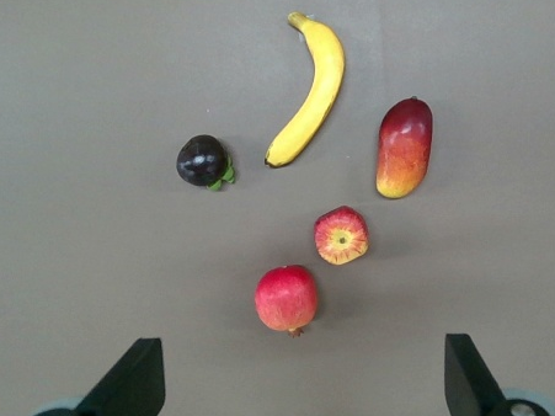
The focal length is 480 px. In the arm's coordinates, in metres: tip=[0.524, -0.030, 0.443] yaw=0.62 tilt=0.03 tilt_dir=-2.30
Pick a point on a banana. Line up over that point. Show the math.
Banana: pixel (313, 90)
Going straight down, the gripper lands at: (340, 181)
Offset right in the image ≈ -0.030 m
Offset up in the image ≈ 0.115 m
Image right, in the arm's axes = (cos(yaw), sin(yaw)) = (cos(0.62), sin(0.62)) = (0.814, 0.581)
Image up, in the arm's axes = (-sin(yaw), cos(yaw)) = (-0.581, 0.814)
Move = offset right * image right + offset up * image up = -0.030 * (0.814, 0.581) + 0.115 * (-0.581, 0.814) = (-0.091, 0.076) m
Target = tip + move = (0.524, -0.030) + (-0.091, 0.076) = (0.433, 0.046) m
Length of the move = sqrt((-0.091)^2 + 0.076^2) = 0.119 m
Lined up to begin with (within 0.02 m)? 0.119 >= 0.02, so no
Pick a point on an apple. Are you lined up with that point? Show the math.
Apple: pixel (342, 236)
Going straight down, the gripper lands at: (340, 181)
Offset right in the image ≈ 0.002 m
Offset up in the image ≈ -0.057 m
Image right, in the arm's axes = (cos(yaw), sin(yaw)) = (cos(0.62), sin(0.62)) = (0.814, 0.581)
Image up, in the arm's axes = (-sin(yaw), cos(yaw)) = (-0.581, 0.814)
Move = offset right * image right + offset up * image up = 0.002 * (0.814, 0.581) + (-0.057) * (-0.581, 0.814) = (0.035, -0.045) m
Target = tip + move = (0.524, -0.030) + (0.035, -0.045) = (0.559, -0.075) m
Length of the move = sqrt(0.035^2 + (-0.045)^2) = 0.057 m
Lined up (within 0.02 m)? 0.057 >= 0.02, so no
